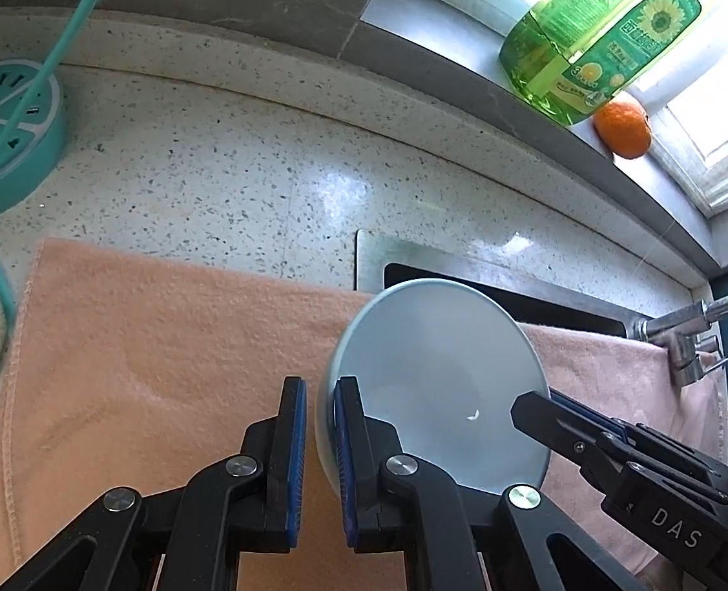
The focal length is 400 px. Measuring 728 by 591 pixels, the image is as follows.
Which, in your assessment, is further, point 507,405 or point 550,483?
point 550,483

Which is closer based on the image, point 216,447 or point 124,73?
point 216,447

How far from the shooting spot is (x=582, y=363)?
0.935ft

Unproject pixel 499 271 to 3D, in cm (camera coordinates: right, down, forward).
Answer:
(11.4, -1.9, 31.8)

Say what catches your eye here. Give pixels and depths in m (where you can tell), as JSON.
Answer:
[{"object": "speckled counter", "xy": [210, 166], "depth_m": 0.233}, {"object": "green soap bottle", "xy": [606, 44], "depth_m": 0.208}, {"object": "teal socket block", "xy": [4, 121]}, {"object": "orange", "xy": [623, 129], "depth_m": 0.316}, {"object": "pink towel", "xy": [146, 347], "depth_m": 0.152}, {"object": "pale blue bowl", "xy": [444, 373], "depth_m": 0.177}]

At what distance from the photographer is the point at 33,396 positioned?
11.7cm

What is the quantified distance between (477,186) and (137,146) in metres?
0.284

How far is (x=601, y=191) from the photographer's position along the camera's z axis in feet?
1.256

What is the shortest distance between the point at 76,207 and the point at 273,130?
14.8cm

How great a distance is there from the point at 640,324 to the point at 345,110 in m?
0.425

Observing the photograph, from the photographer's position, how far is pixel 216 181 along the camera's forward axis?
23.1 centimetres

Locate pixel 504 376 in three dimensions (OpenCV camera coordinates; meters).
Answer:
(0.067, 0.038, 0.179)

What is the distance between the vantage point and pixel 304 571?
149 millimetres

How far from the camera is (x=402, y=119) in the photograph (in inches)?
11.54

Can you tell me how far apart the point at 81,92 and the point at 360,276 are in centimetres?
24.2

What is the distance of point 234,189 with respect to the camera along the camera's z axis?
23.6 cm

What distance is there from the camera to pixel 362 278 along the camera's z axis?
0.255m

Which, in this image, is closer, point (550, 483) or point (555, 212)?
point (550, 483)
